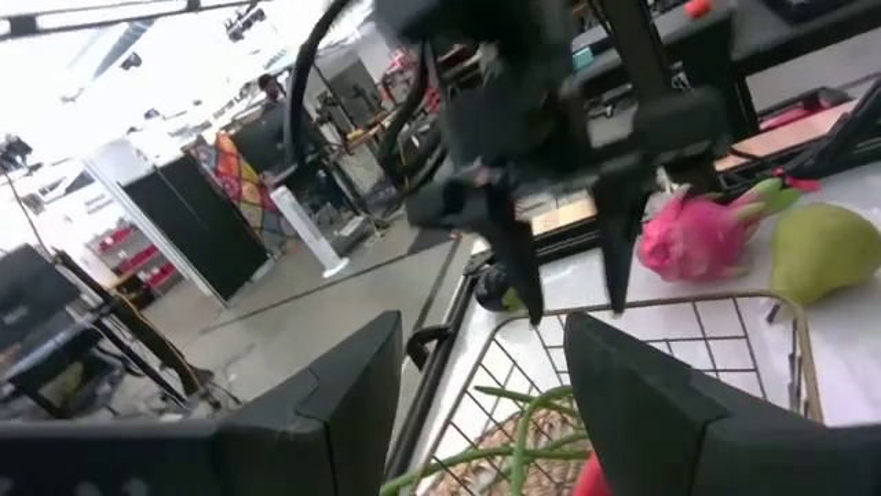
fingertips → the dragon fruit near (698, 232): 43.0 centimetres
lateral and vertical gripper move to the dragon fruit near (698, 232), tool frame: Right 25.0 centimetres; down 8.1 centimetres
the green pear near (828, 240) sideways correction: Right 31.0 centimetres
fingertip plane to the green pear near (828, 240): 25.5 centimetres
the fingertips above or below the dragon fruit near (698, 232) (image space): Below
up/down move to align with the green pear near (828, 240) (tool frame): Down 6.1 centimetres
